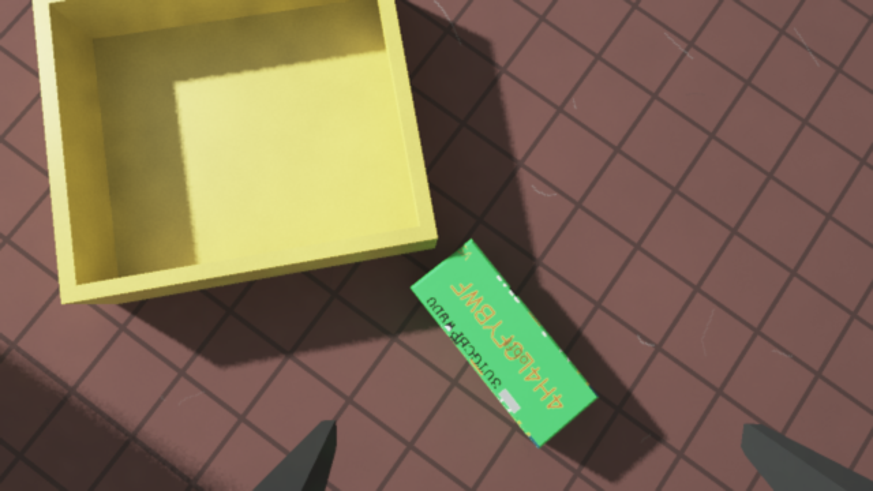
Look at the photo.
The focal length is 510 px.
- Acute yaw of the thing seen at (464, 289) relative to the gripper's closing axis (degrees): 51°
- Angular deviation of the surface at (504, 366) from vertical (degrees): 90°
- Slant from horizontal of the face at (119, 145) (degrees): 0°
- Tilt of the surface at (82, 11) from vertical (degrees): 0°
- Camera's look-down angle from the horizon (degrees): 83°
